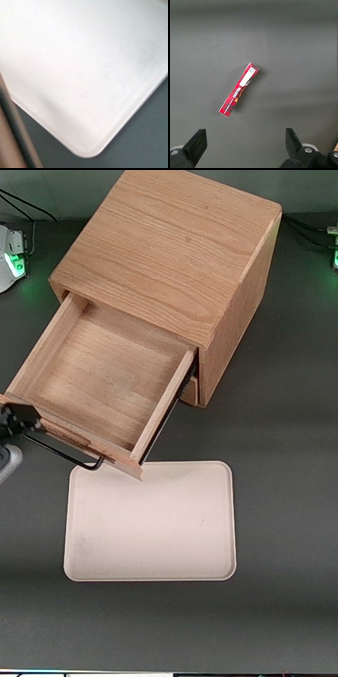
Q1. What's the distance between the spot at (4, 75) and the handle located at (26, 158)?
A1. Approx. 13.0 in.

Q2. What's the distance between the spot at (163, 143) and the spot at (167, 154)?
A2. Approx. 0.7 in.

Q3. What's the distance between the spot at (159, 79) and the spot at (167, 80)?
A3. Approx. 0.5 in.

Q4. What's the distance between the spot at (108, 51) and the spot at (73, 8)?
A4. Approx. 3.6 in.

